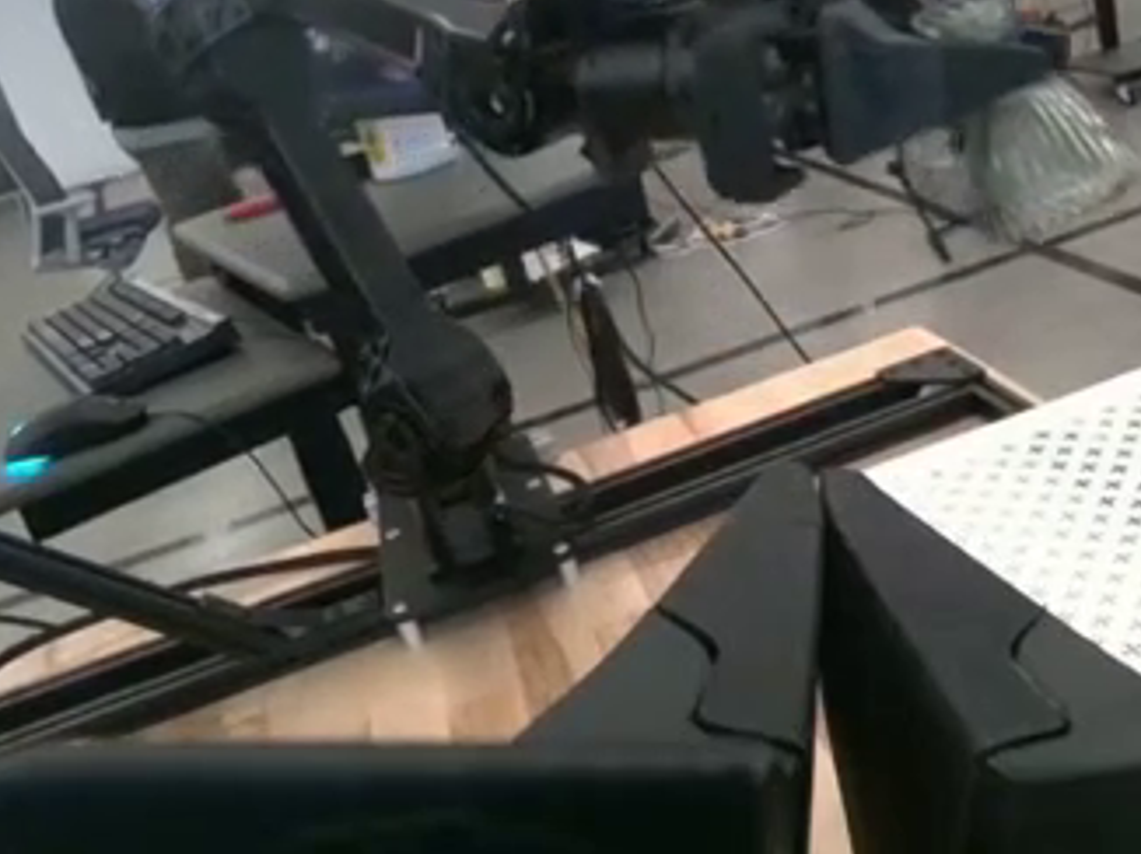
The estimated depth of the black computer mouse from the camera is 998 millimetres.
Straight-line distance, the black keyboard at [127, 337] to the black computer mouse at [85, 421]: 209 millimetres.
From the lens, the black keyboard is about 1186 millimetres away.
